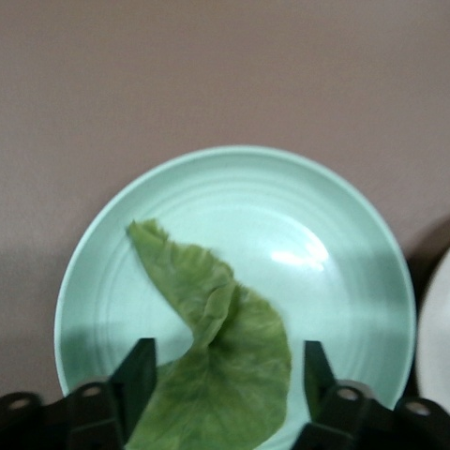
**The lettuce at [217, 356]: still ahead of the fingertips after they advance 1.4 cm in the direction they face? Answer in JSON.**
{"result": true}

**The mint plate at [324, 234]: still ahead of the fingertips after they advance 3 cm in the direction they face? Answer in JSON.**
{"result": true}

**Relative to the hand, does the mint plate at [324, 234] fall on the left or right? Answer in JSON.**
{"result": "right"}

